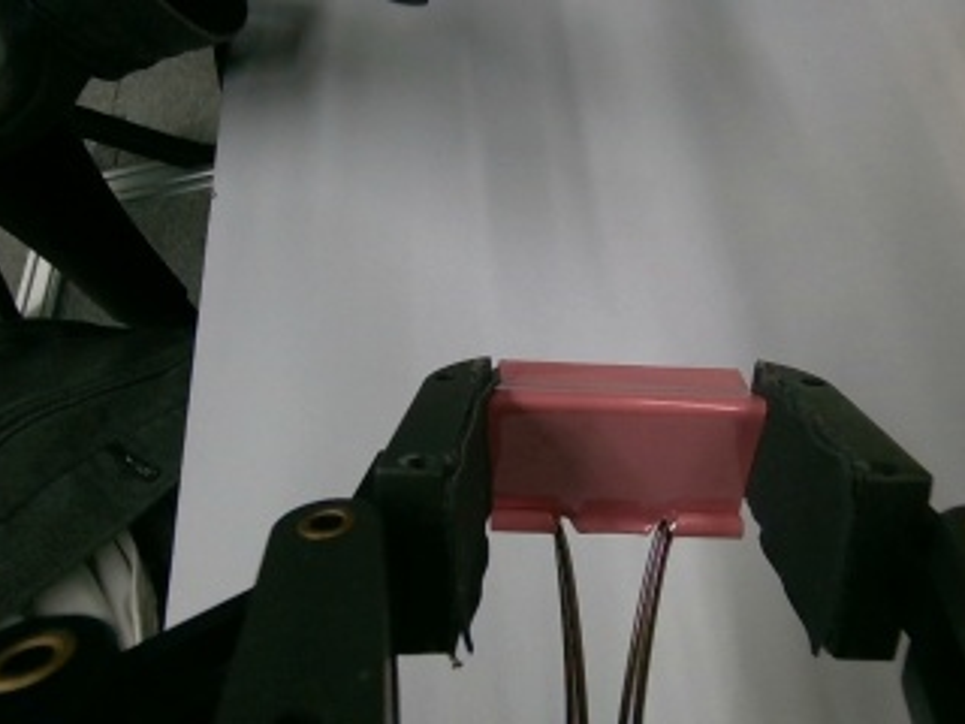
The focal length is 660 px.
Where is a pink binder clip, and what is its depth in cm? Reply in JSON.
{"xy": [622, 444], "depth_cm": 8.6}
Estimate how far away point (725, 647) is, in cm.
17.8
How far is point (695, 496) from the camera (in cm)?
8.8
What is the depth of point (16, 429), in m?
0.27
